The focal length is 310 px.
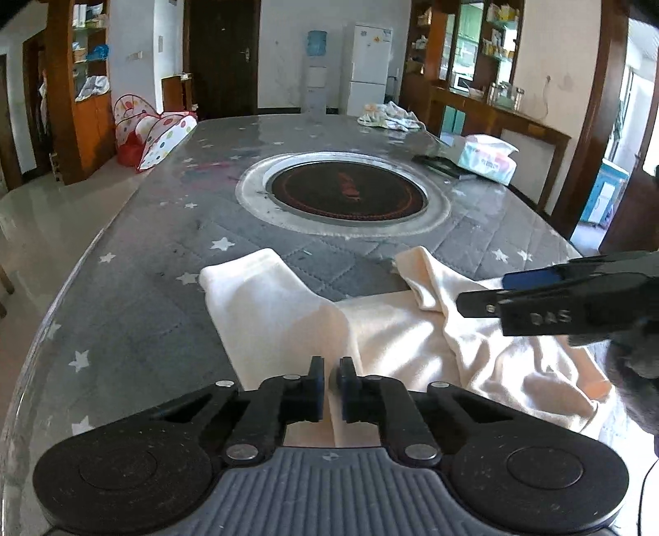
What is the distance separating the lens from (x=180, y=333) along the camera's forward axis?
0.210 m

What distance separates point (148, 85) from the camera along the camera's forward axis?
234.6 cm

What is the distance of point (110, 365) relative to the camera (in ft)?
0.588

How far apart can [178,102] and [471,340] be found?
4.000 meters

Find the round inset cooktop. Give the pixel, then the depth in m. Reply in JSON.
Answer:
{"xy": [348, 193], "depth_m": 0.416}

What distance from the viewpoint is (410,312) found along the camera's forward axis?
233 millimetres

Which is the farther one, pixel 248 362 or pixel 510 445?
pixel 248 362

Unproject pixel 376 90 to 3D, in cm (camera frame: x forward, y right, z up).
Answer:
(330.4, 56.7, 254.7)

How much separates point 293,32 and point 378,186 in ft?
13.530

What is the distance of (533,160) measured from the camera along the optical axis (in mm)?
1814

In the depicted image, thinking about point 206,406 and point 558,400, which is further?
point 558,400

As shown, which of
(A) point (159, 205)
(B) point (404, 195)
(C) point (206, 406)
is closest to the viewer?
(C) point (206, 406)

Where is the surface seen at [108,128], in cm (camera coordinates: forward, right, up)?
(236.6, -248.3, 179.1)

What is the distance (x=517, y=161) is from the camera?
199.6cm

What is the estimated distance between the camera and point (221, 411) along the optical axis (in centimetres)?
7.5

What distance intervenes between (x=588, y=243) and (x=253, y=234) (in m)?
2.751

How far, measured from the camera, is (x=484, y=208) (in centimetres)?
42.3

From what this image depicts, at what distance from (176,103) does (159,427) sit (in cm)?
402.5
